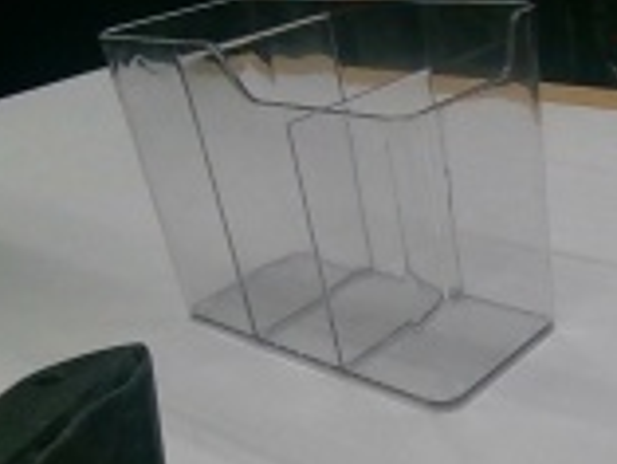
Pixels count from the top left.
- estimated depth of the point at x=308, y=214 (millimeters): 244
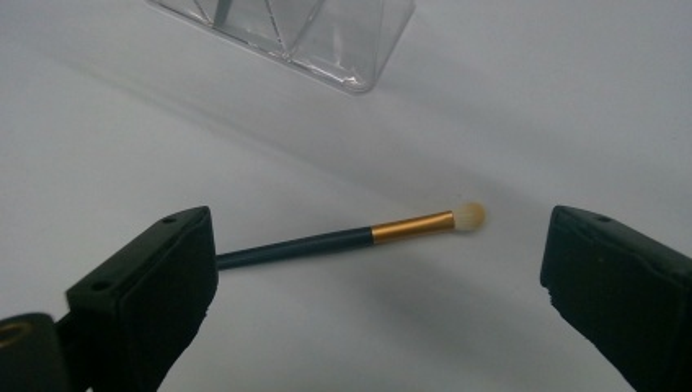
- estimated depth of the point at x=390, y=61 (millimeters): 170
